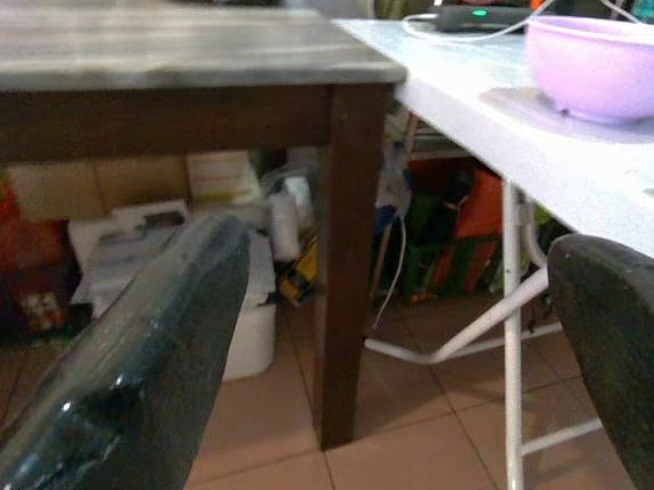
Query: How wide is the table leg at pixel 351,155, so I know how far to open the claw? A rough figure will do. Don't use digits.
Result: Sixty-seven millimetres.
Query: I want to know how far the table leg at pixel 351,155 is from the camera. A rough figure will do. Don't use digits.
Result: Five hundred thirty-six millimetres.
